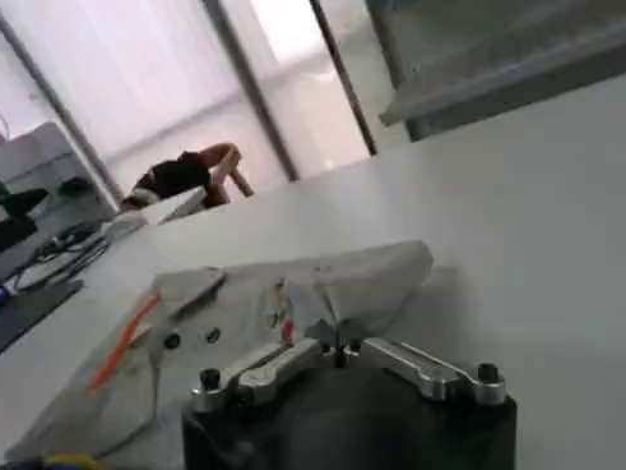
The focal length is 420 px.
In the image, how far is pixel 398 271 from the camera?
0.989ft

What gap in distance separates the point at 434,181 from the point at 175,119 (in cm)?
200.5

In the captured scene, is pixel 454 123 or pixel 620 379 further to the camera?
pixel 454 123

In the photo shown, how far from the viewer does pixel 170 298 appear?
46.6cm

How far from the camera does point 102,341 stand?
0.46 metres

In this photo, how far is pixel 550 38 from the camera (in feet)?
3.35

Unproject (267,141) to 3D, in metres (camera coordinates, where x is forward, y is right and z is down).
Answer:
(2.041, -0.219, -0.448)

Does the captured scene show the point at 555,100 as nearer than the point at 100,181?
Yes

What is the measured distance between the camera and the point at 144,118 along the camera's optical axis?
2.27 m

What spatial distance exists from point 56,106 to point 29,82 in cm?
17.3

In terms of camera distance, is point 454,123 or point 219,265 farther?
point 454,123

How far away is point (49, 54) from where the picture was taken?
2.28 metres

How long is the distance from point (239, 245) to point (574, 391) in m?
0.43

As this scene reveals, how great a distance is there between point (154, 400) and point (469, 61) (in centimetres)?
119.5

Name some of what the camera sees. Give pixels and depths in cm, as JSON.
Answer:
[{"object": "shirt", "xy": [270, 308], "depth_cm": 35.9}]

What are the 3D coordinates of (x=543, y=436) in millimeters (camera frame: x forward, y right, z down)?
(177, 100, 87)

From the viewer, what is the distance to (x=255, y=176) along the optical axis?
219.6cm

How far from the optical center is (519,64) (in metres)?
0.97
